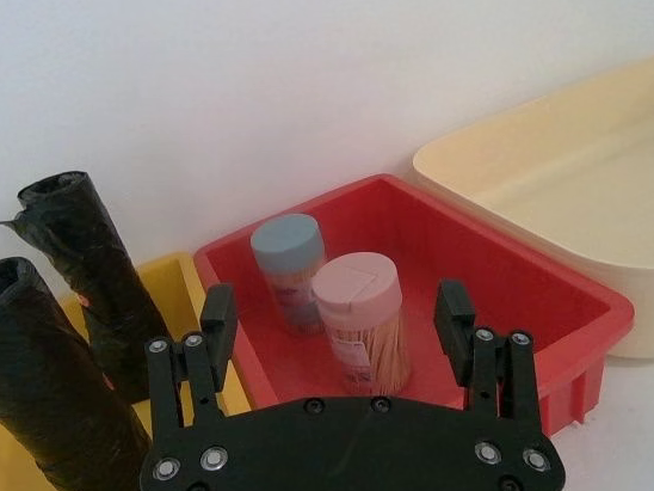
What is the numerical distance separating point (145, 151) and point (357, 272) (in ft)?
0.600

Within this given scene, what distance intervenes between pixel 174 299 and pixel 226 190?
0.314 ft

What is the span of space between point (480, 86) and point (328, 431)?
408 millimetres

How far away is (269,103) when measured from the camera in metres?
0.366

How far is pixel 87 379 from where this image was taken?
0.206 metres

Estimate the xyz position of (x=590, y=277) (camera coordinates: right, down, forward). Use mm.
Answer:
(142, 17, 254)

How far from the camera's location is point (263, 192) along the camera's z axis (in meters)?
0.390

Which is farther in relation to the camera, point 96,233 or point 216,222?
point 216,222

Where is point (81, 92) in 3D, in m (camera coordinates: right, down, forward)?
(-0.162, -0.101, 0.307)

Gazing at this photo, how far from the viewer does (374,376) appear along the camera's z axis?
0.281 m

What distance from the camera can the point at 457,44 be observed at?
1.373 ft

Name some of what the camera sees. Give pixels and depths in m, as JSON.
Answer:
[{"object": "slimmer black roll", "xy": [85, 275], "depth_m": 0.289}, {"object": "garbage bag", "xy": [24, 393], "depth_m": 0.182}]

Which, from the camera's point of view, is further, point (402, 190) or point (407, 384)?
point (402, 190)

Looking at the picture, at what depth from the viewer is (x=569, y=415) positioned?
0.254m

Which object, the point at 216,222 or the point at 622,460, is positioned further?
the point at 216,222

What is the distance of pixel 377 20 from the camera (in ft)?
1.255

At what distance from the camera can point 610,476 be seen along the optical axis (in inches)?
9.18

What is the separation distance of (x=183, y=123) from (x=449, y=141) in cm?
23.4
